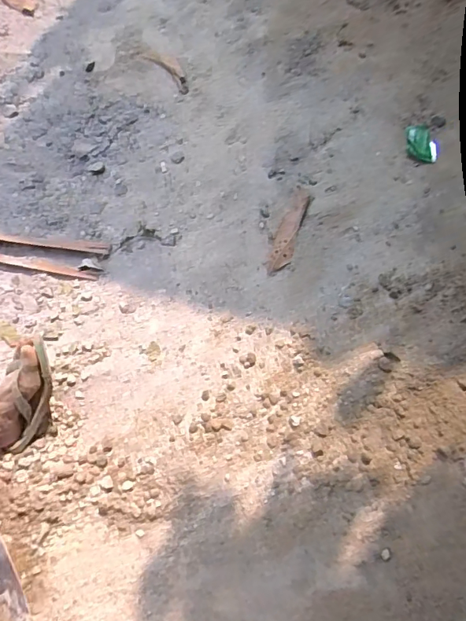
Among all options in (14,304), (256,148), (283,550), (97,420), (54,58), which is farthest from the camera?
(54,58)

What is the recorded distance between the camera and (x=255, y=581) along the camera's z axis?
841 mm

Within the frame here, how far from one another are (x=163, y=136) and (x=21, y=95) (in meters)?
0.414

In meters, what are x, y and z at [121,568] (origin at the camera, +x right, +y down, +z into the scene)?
(-0.205, 0.475, 0.870)

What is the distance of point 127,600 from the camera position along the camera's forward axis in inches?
33.53

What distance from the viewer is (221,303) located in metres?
1.032

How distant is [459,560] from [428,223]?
654mm

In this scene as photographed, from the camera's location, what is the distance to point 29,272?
42.53 inches

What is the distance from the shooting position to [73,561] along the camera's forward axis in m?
0.873

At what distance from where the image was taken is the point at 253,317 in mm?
1012

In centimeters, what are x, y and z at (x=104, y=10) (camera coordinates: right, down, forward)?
(-38.4, -89.6, 141.3)

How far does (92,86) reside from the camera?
1.289m

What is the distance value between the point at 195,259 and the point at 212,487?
491 millimetres

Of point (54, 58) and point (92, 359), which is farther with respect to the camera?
point (54, 58)

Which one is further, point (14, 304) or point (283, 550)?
point (14, 304)

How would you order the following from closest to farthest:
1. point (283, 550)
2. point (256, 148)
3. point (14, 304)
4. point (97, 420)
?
point (283, 550) < point (97, 420) < point (14, 304) < point (256, 148)

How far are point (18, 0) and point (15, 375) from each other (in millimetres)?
1226

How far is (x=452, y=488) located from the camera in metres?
0.842

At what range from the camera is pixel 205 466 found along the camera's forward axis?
0.900 m

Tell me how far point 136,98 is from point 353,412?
0.984 meters

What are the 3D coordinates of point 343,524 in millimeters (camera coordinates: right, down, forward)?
(199, 385, 851)

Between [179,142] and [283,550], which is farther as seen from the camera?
[179,142]

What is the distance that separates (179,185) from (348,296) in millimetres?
496
